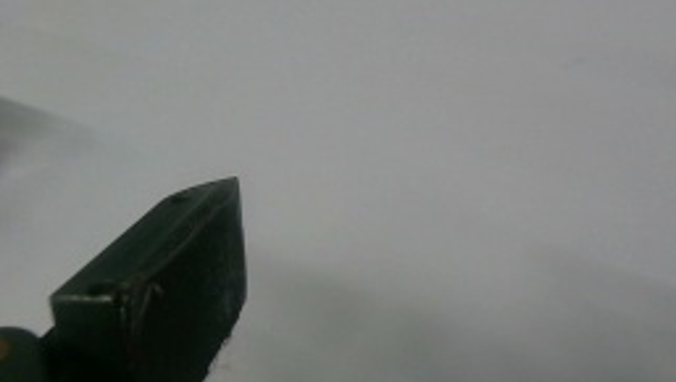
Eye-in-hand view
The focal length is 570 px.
Input: What's the camera's distance to pixel (372, 80)? Reply in plain English.
Output: About 20.7 cm from the camera.
Input: Tell me how far into the scene pixel (201, 356) sits, measured from the camera. Reply in plain English.
Output: 8.2 cm or so.
Input: Pixel (285, 127) — depth? Reply in plain English.
Output: Maybe 19.4 cm.
Input: Between pixel (153, 304) and pixel (666, 159), which is further from where the shot was taken? Reply in plain English.
Output: Pixel (666, 159), I'd say.
Input: Give me the range from the camera to pixel (172, 75). Reply in plain English.
Output: 21.9 cm, roughly.
Input: i need the depth for pixel (103, 285)
Reply in plain English.
Output: Its depth is about 6.6 cm.
Input: How far are pixel (285, 127) and pixel (172, 75) from each other? Reply in plain English.
Output: My estimate is 5.4 cm.
